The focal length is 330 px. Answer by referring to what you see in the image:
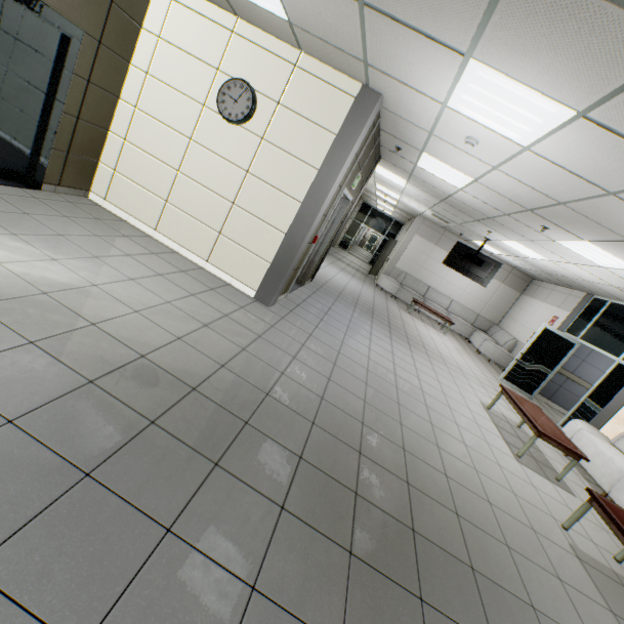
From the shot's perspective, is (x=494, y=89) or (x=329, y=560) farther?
(x=494, y=89)

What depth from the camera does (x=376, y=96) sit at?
420cm

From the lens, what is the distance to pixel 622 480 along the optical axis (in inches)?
195

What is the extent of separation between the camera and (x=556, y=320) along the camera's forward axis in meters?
10.1

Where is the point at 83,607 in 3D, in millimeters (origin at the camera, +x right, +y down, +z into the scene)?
(-873, 1126, 1262)

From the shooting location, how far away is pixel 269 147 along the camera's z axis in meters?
4.63

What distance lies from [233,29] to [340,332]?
4.73m

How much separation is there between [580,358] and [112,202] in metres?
12.3

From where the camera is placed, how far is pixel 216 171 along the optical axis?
191 inches

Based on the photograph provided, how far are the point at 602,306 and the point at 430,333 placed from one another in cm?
435

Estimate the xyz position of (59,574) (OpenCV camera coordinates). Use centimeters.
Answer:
(-100, 104, 131)

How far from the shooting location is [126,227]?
5010 mm

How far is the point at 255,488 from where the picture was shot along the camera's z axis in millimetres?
2118

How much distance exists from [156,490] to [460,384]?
6.45 m

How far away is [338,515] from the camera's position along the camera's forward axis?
226 cm

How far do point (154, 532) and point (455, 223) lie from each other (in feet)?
35.3

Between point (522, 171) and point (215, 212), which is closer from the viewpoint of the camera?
point (522, 171)

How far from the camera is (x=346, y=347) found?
5.31m

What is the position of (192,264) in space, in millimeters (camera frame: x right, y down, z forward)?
(-1857, -729, 5051)

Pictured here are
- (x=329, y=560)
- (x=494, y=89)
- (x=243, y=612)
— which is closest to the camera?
(x=243, y=612)

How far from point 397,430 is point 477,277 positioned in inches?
317

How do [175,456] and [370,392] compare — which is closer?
[175,456]

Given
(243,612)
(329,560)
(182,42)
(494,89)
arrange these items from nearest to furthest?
(243,612)
(329,560)
(494,89)
(182,42)
